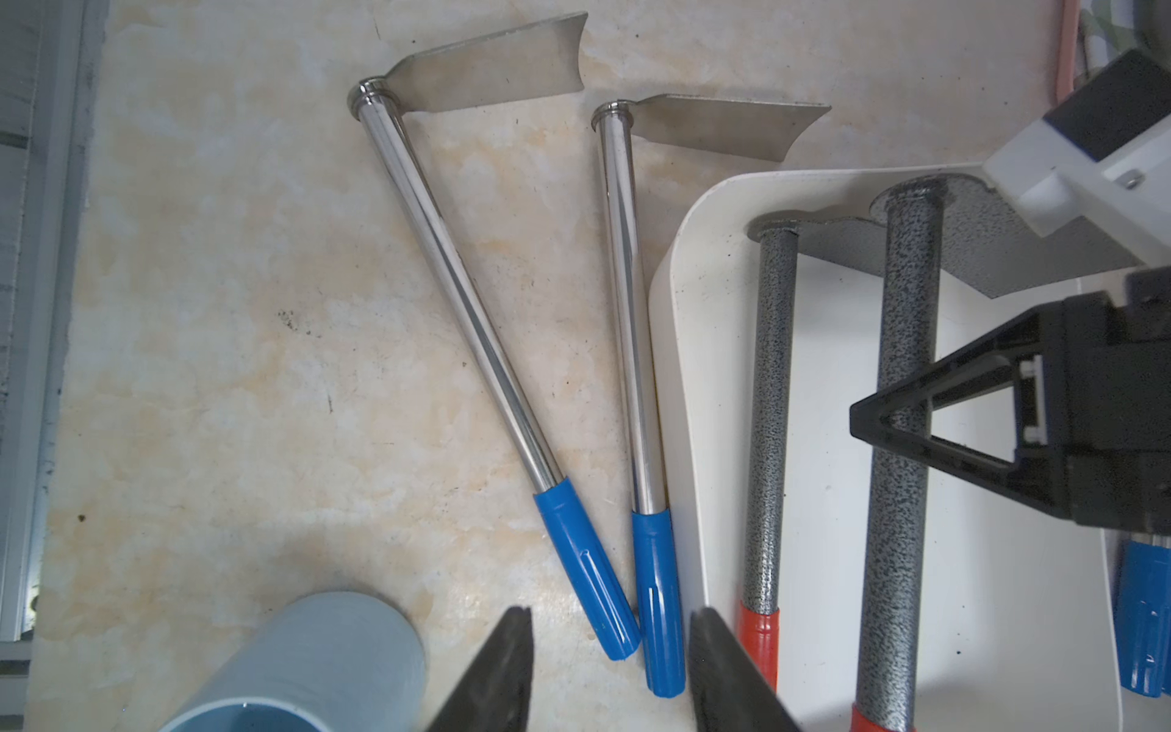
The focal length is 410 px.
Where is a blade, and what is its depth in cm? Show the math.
Position in the image: (514, 64)
Edges: (391, 89), (578, 51)
Size in the image = sqrt((578 - 391)**2 + (89 - 51)**2) = 191 px
Physical size ~ 11.0 cm
Depth = focal length * physical size / size in the image = 410 * 11.0 / 191 = 23.6 cm
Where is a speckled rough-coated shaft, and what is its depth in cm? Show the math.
Position in the image: (778, 240)
Edges: (759, 613), (779, 225)
Size in the image = sqrt((779 - 759)**2 + (613 - 225)**2) = 389 px
Physical size ~ 22.0 cm
Depth = focal length * physical size / size in the image = 410 * 22.0 / 389 = 23.2 cm
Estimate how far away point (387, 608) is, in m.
0.245
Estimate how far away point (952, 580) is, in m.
0.308
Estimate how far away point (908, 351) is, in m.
0.180
